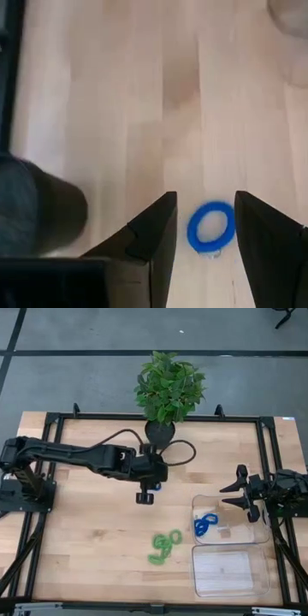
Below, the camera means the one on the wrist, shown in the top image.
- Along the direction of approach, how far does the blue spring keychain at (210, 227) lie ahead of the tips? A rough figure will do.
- Roughly 151 mm.
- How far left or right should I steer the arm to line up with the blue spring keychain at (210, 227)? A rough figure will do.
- Right 19 mm.
